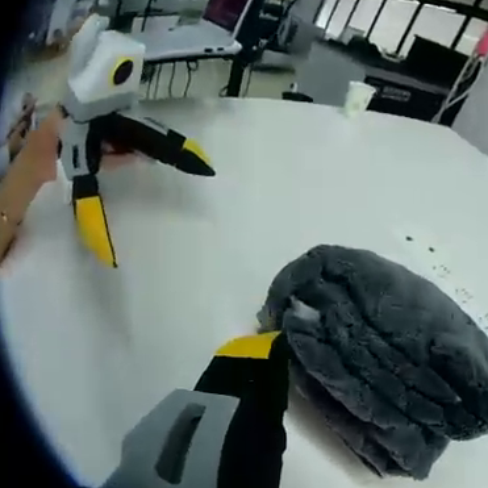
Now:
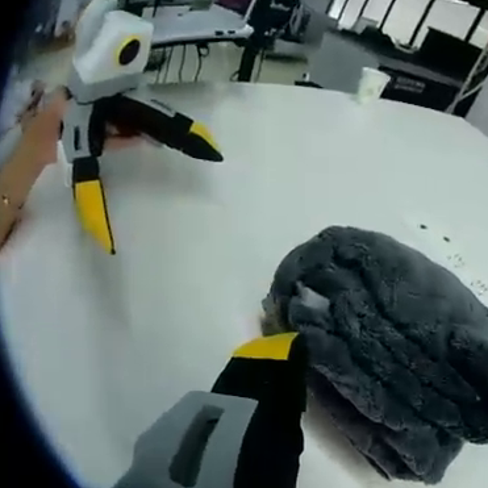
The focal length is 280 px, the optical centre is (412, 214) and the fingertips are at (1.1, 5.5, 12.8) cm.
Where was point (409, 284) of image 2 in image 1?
[392, 297]
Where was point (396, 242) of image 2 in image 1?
[380, 258]
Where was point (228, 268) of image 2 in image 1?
[223, 284]
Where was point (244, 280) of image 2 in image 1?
[237, 295]
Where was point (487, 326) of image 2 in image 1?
[467, 333]
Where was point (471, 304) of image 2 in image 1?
[452, 313]
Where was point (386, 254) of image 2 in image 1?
[370, 270]
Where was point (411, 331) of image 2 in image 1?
[394, 340]
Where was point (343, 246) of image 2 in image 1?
[331, 263]
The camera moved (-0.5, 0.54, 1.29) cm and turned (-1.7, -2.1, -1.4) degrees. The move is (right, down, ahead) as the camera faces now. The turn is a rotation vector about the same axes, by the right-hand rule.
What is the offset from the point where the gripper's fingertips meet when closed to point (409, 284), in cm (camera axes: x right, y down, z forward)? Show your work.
Same point in image 1: (392, 297)
Lens distortion: small
Corrected for the turn = (392, 297) rotated by (1.7, 2.1, 1.4) degrees = (401, 287)
Disparity in x = 401 - 409 = -8 px, too small to triangulate
Depth by eye: about 13.5 cm
Right of the camera = (x - centre x) * depth / focal length = (409 - 412) * 13.5 / 280 = -0.1 cm
Down from the camera = (y - centre y) * depth / focal length = (284 - 214) * 13.5 / 280 = 3.4 cm
Offset = (right, down, depth) - fingertips = (-0.1, 3.4, 13.5) - (1.1, 5.5, 12.8) = (-1.2, -2.1, 0.7) cm
If I closed now, would that point be between the fingertips? no
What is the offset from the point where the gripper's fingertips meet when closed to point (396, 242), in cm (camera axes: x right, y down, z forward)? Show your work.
Same point in image 1: (380, 258)
Lens distortion: small
Corrected for the turn = (380, 258) rotated by (1.7, 2.1, 1.4) degrees = (390, 249)
Disparity in y = 249 - 242 = 7 px, too small to triangulate
Depth by eye: about 14.5 cm
Right of the camera = (x - centre x) * depth / focal length = (396 - 412) * 14.5 / 280 = -0.8 cm
Down from the camera = (y - centre y) * depth / focal length = (242 - 214) * 14.5 / 280 = 1.4 cm
Offset = (right, down, depth) - fingertips = (-0.8, 1.4, 14.5) - (1.1, 5.5, 12.8) = (-1.9, -4.1, 1.7) cm
If I closed now, would that point be between the fingertips? no
